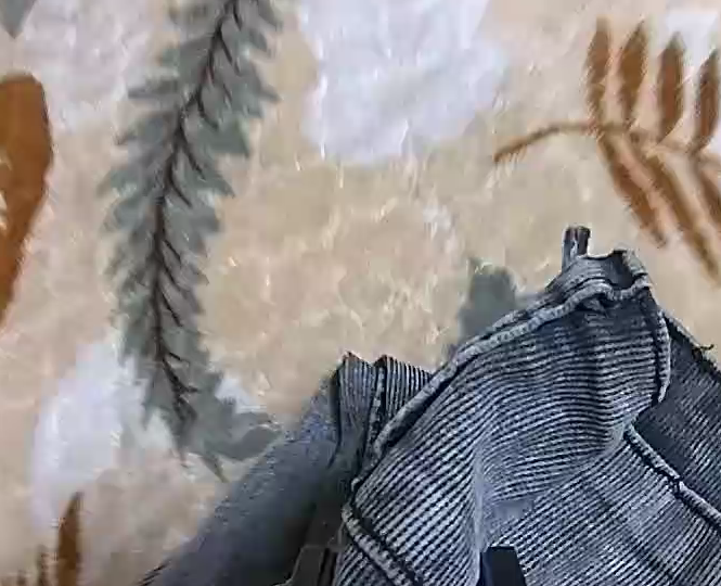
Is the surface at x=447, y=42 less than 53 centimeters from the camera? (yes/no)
yes
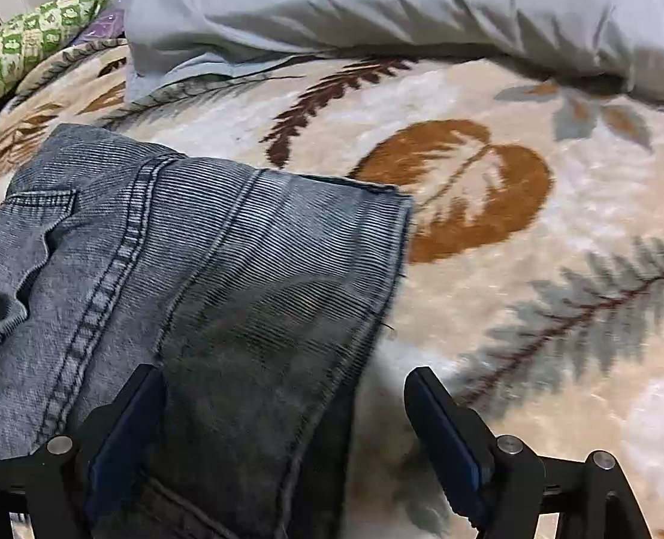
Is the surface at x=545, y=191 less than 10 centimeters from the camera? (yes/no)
no
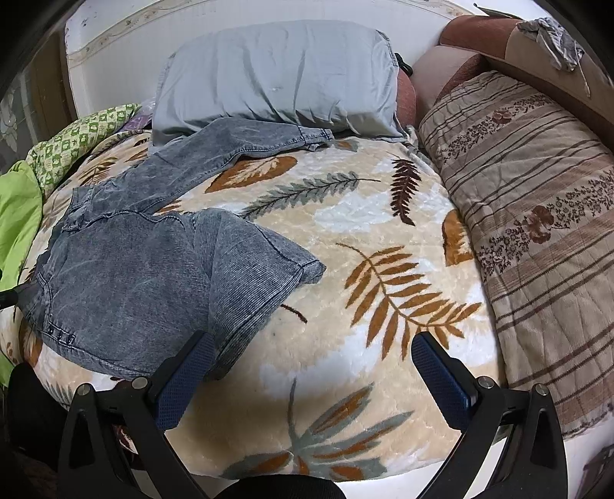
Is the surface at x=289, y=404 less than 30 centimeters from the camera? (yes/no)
yes
